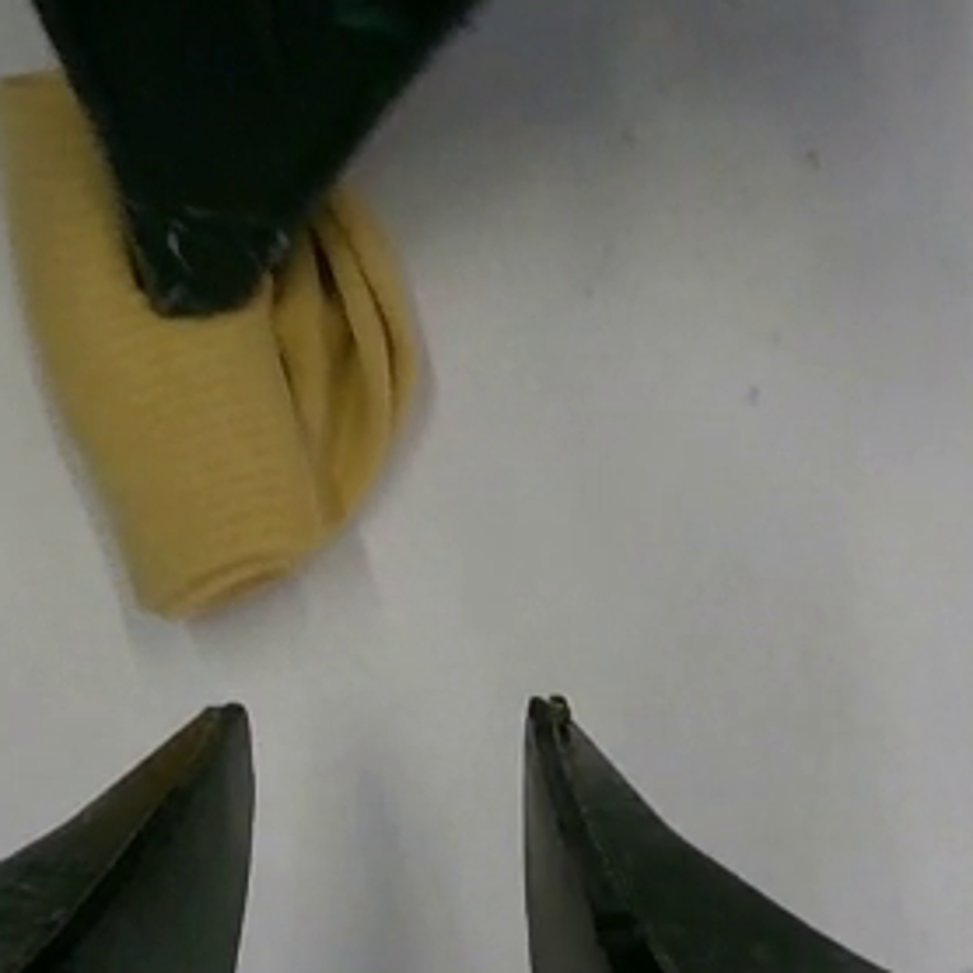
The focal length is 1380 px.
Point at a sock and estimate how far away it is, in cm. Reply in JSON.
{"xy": [204, 456], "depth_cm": 19.3}
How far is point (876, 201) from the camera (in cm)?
22.9
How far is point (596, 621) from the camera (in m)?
0.232
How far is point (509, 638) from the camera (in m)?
0.230
